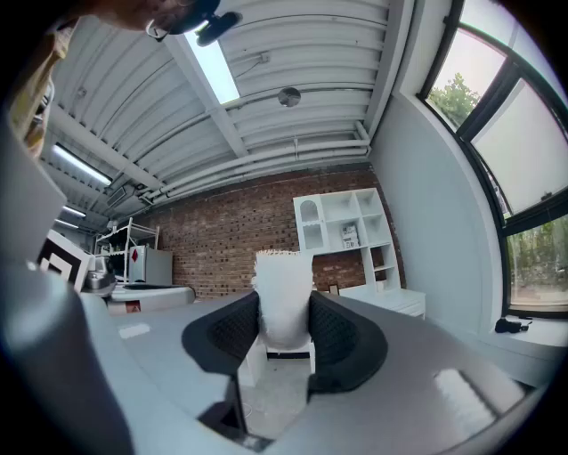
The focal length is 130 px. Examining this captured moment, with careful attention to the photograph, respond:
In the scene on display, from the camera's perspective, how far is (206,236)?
6.266 ft

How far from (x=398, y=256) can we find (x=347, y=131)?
76.25 inches

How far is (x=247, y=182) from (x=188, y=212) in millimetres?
1226

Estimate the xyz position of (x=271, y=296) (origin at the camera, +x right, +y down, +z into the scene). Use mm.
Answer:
(-10, 51, 94)

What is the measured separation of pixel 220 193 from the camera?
2.07m

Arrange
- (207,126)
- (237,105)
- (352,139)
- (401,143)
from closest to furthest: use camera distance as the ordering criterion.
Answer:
(401,143)
(237,105)
(207,126)
(352,139)

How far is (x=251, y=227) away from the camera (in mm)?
1824

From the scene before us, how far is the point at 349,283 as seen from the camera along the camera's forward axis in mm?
1431

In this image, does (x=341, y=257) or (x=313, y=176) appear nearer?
(x=341, y=257)

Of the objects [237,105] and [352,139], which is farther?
[352,139]

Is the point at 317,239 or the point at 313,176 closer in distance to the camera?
the point at 317,239

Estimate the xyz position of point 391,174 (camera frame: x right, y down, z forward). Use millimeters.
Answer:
(1377, -669, 1369)

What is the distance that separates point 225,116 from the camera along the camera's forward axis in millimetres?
1177

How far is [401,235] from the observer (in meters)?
1.38

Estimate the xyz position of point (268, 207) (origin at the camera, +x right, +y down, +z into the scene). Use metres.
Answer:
(-0.219, -0.275, 1.857)

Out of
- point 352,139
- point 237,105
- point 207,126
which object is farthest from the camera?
point 352,139

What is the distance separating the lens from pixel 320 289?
58.01 inches

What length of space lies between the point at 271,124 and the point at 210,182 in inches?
48.49

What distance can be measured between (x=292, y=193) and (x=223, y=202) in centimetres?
111.0

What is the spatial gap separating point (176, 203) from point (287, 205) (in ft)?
7.25

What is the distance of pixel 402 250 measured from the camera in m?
1.36

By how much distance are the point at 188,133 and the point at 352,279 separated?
286.6 centimetres

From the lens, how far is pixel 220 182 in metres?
1.92
